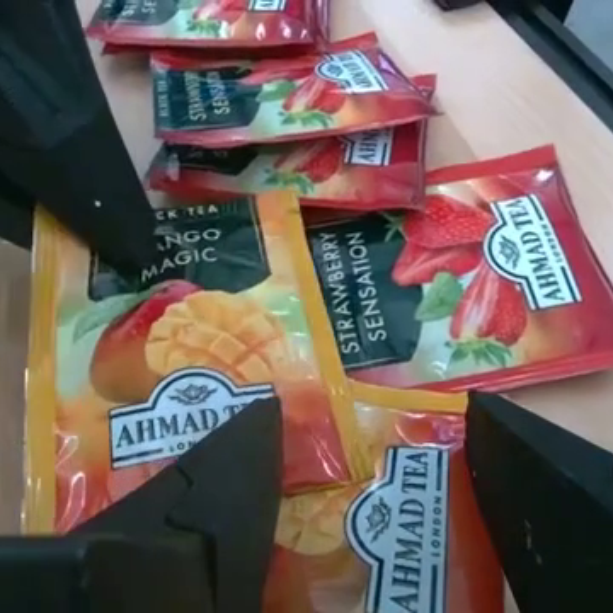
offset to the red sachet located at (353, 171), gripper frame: 0 centimetres left, 4 centimetres up, 5 centimetres forward
